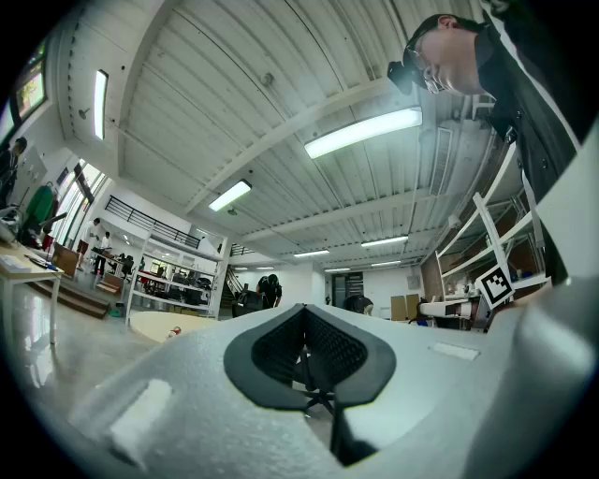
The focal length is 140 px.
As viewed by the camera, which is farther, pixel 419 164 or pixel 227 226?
pixel 227 226

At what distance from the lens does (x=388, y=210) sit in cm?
271.4

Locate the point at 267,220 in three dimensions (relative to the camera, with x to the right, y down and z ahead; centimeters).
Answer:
(-85.0, -40.4, 344.6)

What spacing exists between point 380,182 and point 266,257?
535.5 centimetres

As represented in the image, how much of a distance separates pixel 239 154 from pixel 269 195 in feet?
3.091

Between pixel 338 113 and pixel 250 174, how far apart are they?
1548 mm

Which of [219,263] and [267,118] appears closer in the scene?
[267,118]

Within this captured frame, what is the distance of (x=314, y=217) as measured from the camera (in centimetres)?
307.7

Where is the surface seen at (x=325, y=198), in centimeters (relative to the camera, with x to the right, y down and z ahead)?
(44.6, -71.0, 258.6)

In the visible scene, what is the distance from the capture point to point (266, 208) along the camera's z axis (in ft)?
9.756

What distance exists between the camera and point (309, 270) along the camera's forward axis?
19.462ft

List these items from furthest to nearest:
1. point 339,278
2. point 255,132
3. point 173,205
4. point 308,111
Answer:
point 339,278, point 173,205, point 255,132, point 308,111

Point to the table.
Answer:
(160,325)

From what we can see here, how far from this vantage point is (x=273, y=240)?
4.607 meters

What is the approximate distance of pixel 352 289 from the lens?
6.801m

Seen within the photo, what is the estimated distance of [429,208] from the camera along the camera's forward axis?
2.460 meters

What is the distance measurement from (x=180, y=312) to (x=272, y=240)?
322.8cm

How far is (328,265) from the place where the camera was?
6636 mm
